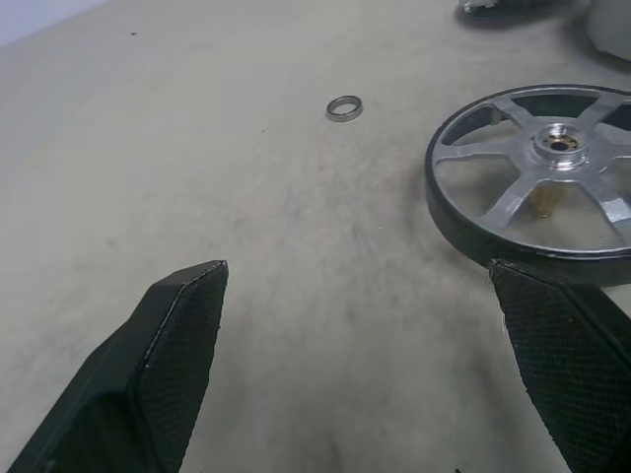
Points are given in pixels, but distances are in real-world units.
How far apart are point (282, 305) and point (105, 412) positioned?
92 mm

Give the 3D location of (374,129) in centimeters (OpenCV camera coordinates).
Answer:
(3.1, -5.7, 20.2)

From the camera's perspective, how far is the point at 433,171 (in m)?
0.130

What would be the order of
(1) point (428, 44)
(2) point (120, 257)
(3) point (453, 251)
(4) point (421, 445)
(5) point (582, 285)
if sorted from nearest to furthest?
(5) point (582, 285), (4) point (421, 445), (3) point (453, 251), (2) point (120, 257), (1) point (428, 44)

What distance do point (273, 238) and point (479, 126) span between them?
9.5 cm

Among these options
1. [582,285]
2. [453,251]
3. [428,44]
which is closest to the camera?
[582,285]

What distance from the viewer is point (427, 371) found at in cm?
11.9

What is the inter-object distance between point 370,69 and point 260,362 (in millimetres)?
189

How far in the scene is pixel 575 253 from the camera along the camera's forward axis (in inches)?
4.00

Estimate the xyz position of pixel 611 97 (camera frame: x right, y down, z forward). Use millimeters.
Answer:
(103, -49, 133)

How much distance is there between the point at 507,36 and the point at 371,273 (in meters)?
0.175

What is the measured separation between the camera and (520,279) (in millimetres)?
87

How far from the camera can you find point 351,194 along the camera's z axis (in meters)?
0.175

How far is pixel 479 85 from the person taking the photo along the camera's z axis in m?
0.202

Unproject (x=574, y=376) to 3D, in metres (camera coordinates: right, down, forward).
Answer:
(0.046, 0.025, 0.069)

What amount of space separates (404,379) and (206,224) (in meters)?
0.115

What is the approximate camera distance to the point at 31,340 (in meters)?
0.162

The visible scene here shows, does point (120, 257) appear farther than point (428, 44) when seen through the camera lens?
No

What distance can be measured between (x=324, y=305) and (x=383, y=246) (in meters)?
0.033

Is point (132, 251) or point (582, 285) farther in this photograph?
point (132, 251)

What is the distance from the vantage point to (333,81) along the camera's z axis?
9.51 inches

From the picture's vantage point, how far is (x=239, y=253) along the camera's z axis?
17.0cm

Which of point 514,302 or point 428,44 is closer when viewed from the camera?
point 514,302
